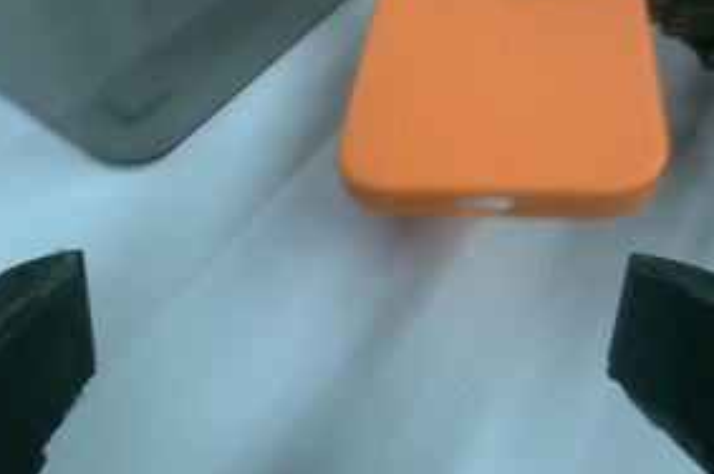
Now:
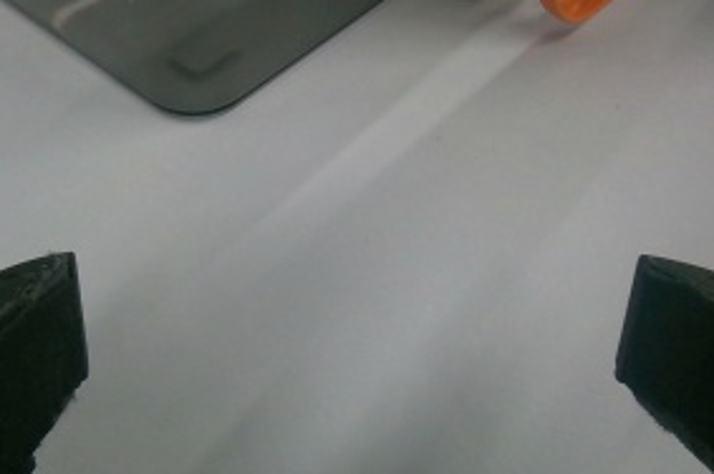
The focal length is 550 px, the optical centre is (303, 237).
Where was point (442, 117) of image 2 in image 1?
hidden
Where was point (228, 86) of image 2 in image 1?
[162, 131]
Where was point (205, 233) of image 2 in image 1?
[150, 284]
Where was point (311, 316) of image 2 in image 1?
[252, 359]
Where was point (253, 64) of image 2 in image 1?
[185, 106]
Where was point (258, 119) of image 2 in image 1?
[193, 164]
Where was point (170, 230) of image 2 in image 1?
[116, 283]
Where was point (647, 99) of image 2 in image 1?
hidden
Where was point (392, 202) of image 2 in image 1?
[320, 245]
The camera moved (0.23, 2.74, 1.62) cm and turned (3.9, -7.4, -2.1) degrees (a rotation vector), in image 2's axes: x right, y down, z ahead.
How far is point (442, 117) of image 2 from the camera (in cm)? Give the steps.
Match in image 1: hidden, so can't triangulate
Depth by eye ≈ 19.6 cm
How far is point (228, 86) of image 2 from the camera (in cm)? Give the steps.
Match in image 1: (162, 131)
Lens distortion: small
With the camera's turn undone = (162, 131) rotated by (-3.9, 7.4, 2.1) degrees = (240, 168)
Shift in y = 168 − 86 = 82 px
Pixels from centre = 168 − 237 = -69 px
Depth = (focal length × move down − pixels from centre × move ahead) ÷ shift = (550 × 2.74 − (-69) × 1.62) ÷ 82 = (1507 − (-111.78)) ÷ 82 = 1618.78 ÷ 82 = 19.7 cm
